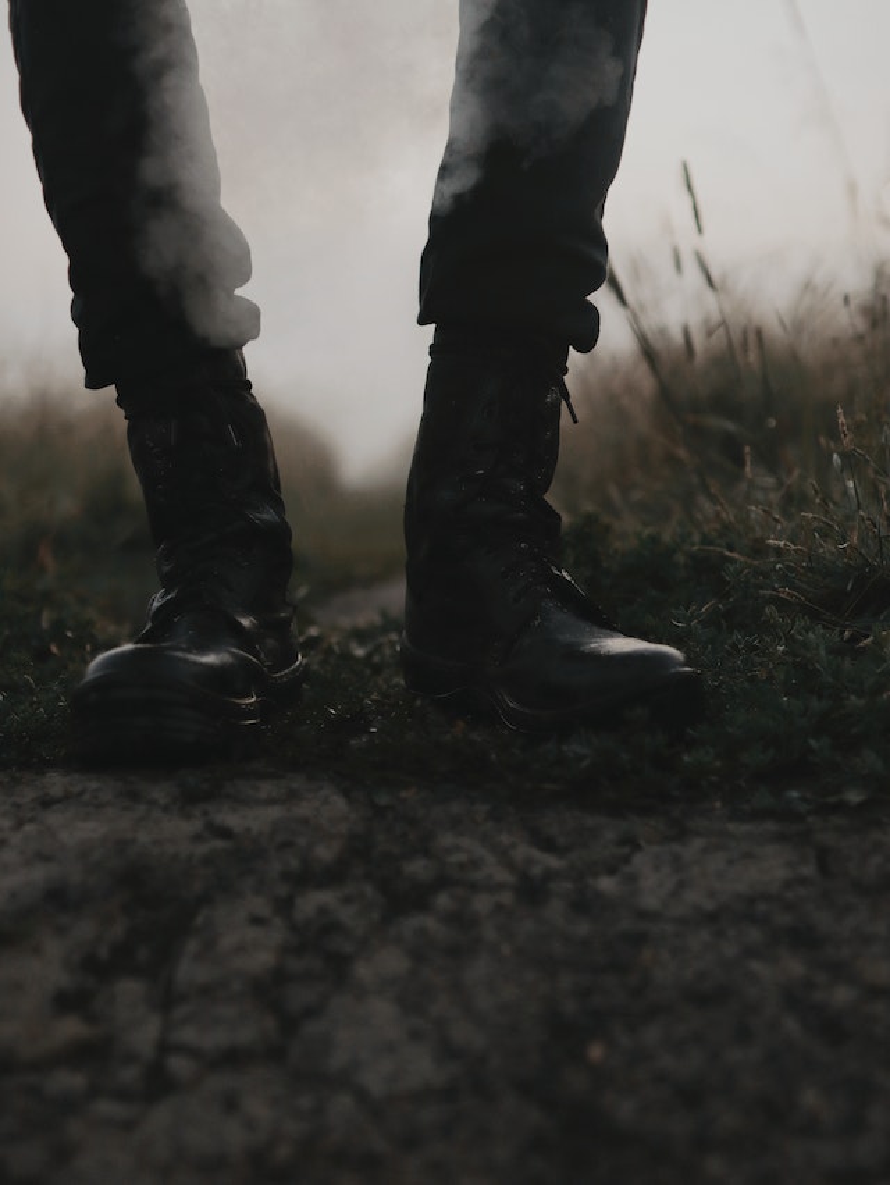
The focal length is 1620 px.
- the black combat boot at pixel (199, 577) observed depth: 112 centimeters.
